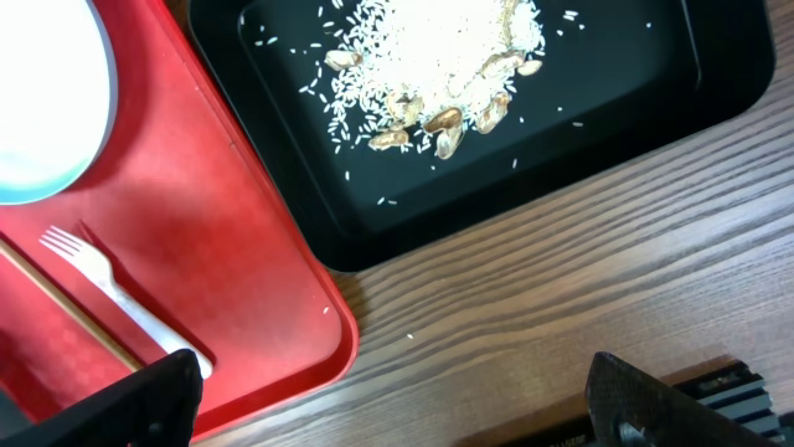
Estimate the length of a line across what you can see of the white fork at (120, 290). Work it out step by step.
Actual span: about 16.3 cm
Edge pixels: (49, 229), (211, 369)
Span in the image = sqrt((211 - 49)^2 + (369 - 229)^2) = 214 px
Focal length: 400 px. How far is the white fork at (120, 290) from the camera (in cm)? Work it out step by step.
Depth = focal length * actual span / span in the image = 400 * 16.3 / 214 = 30.5 cm
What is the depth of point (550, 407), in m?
0.320
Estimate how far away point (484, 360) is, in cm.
31.2
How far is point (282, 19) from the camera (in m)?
0.249
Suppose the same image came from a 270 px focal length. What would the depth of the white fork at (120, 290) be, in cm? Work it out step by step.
Depth = focal length * actual span / span in the image = 270 * 16.3 / 214 = 20.6 cm
